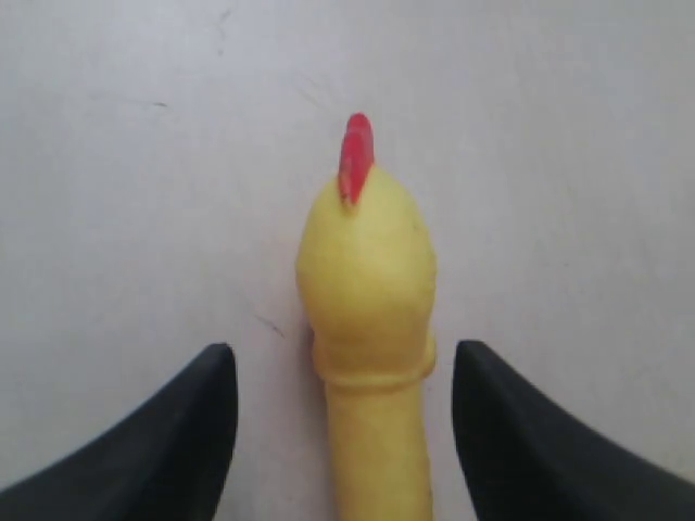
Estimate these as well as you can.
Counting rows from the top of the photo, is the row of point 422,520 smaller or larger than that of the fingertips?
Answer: larger
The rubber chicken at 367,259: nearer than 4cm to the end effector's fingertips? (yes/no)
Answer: yes
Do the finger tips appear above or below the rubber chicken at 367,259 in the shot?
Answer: below
